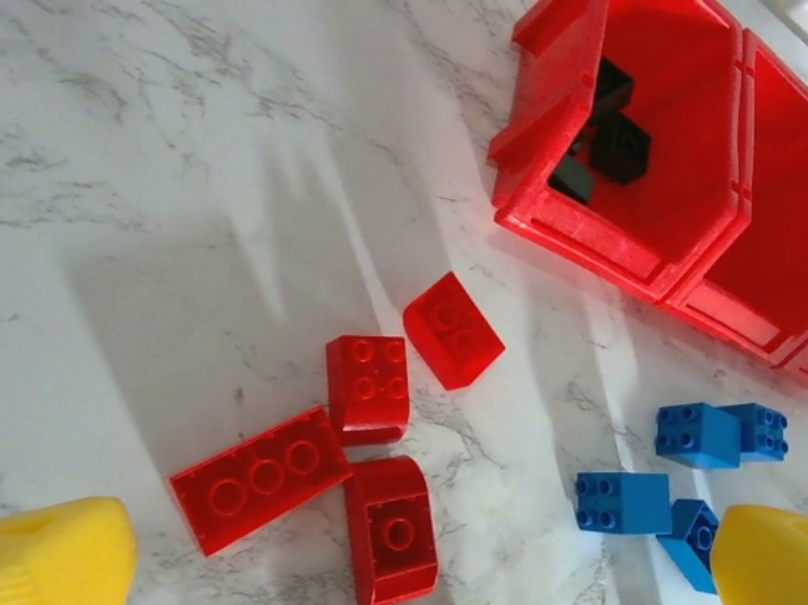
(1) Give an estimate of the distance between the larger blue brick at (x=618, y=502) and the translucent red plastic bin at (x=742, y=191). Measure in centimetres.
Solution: 18.6 centimetres
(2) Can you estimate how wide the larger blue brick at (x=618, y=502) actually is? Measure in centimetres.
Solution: 3.1 centimetres
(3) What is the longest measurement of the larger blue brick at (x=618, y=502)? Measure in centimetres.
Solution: 4.8 centimetres
